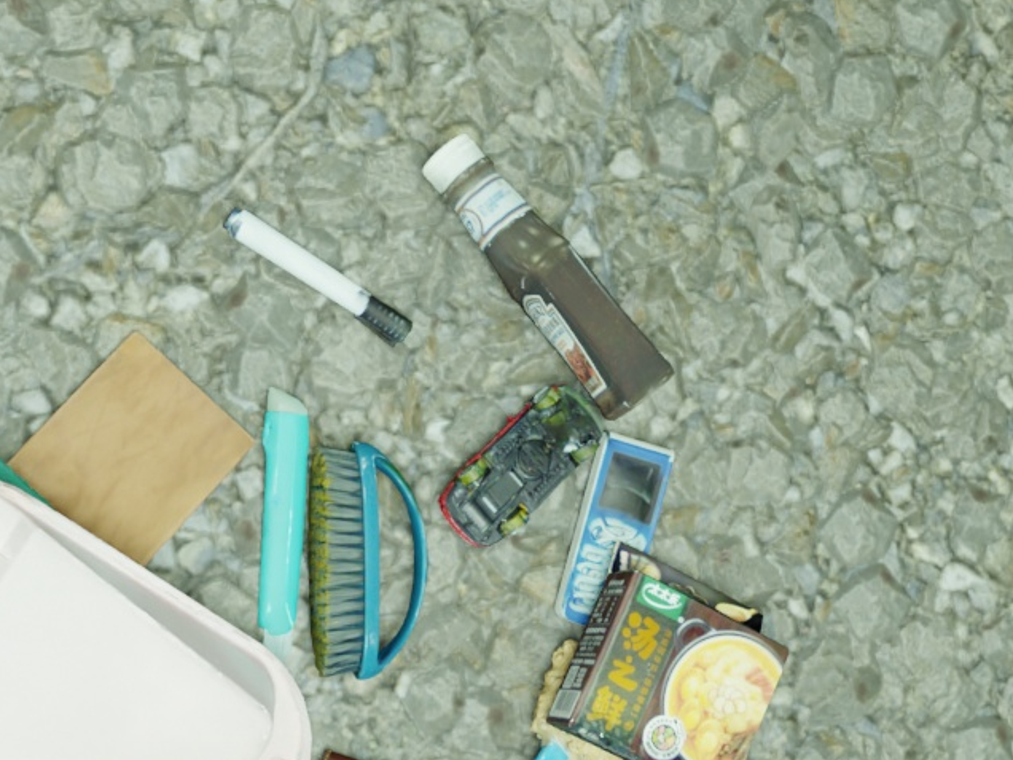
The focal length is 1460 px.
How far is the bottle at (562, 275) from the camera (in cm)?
89.1
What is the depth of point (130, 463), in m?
0.859
